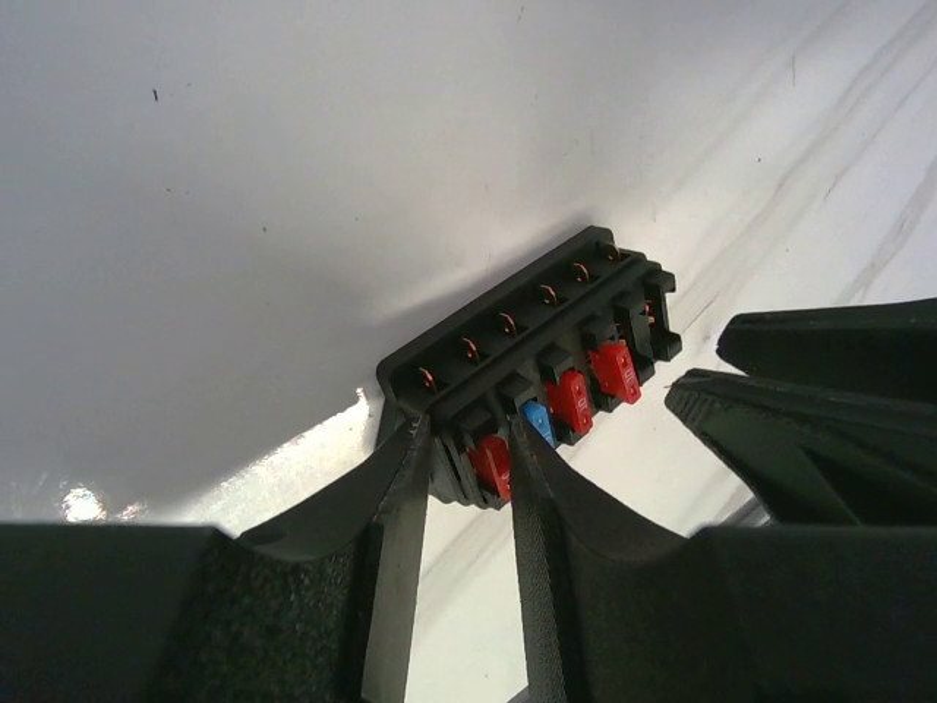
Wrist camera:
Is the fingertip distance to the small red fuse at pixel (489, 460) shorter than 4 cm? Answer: yes
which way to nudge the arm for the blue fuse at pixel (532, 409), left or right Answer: Right!
